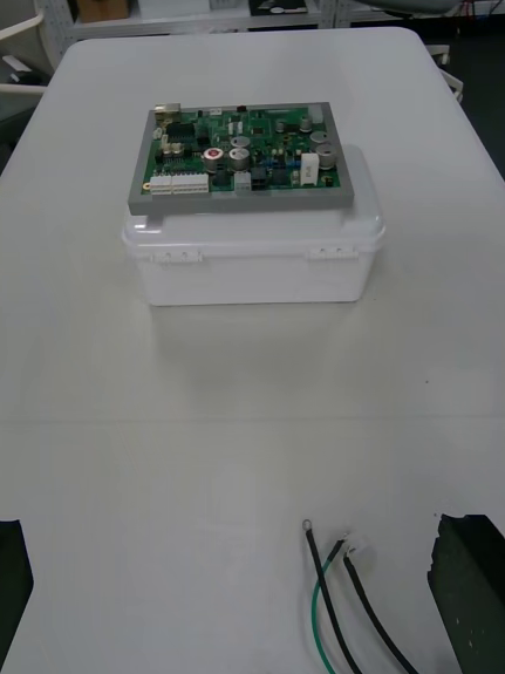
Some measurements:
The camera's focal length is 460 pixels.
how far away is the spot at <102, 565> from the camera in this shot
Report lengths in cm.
About 35 cm.
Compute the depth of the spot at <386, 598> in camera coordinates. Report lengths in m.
Around 0.34 m.
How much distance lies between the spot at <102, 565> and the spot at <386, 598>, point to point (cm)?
About 21 cm apart.
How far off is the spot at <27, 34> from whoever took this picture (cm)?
It's 116 cm away.
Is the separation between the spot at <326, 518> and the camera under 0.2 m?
no
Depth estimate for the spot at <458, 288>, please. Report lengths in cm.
Somewhere near 53 cm.
